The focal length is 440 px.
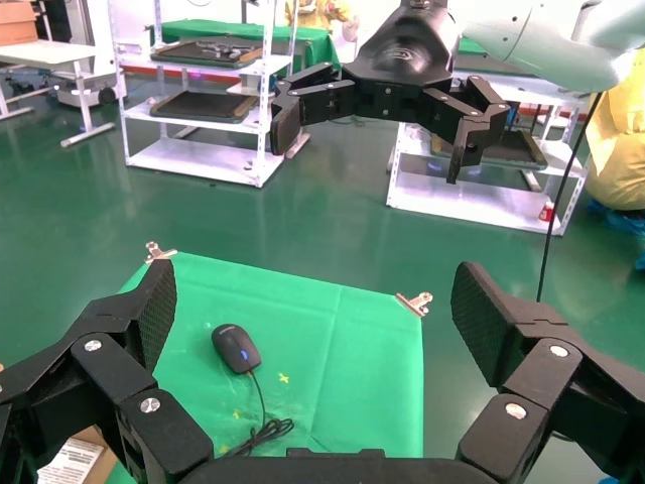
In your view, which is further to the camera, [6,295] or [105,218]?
[105,218]

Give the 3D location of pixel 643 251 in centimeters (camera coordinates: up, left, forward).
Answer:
(-6.2, -201.5, 289.7)

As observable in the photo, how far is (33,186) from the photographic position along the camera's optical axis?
2.753 m

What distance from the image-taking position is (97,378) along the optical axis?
0.295 ft

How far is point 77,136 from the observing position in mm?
3476

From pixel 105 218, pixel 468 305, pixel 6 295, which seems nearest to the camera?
pixel 468 305

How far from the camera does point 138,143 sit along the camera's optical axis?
3484 mm

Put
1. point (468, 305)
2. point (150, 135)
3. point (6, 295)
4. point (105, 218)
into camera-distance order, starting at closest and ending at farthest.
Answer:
point (468, 305)
point (6, 295)
point (105, 218)
point (150, 135)

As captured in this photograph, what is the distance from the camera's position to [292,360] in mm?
758

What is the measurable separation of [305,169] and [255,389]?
2.833 m

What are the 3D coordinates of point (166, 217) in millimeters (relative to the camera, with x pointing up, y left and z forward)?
(149, 944, 2592)

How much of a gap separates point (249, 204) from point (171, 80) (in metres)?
2.207

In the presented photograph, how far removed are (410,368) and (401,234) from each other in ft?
6.482

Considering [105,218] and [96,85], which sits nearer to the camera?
[105,218]

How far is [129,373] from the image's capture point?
0.302ft

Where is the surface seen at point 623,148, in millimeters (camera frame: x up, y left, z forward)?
(547, -1758, 2697)

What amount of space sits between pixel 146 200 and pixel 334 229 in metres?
1.213

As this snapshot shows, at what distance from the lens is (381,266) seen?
7.825ft

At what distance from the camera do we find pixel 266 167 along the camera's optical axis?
320.6cm

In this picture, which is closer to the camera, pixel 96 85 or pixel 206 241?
pixel 206 241

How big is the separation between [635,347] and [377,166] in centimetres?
211.4

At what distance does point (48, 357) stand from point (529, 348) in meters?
0.121

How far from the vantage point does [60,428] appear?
0.097 metres
